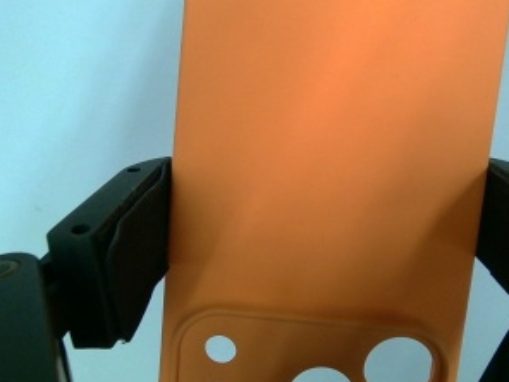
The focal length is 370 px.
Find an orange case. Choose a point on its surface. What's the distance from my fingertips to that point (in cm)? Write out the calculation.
Where the fingertips would meet: pixel (332, 185), depth ≈ 11.2 cm
Orange case: pixel (341, 64), depth ≈ 8.0 cm
Forward = object depth - fingertip depth = 8.0 - 11.2 = -3.2 cm
Right of the fingertips ≈ -0.1 cm
Down from the fingertips ≈ -2.7 cm
Straight-line distance = √(forward² + right² + down²) = √((-3.2)² + (-0.1)² + (-2.7)²) = 4.2 cm
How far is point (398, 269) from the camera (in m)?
0.086
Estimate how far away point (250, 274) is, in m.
0.085
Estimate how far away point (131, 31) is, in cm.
19.9
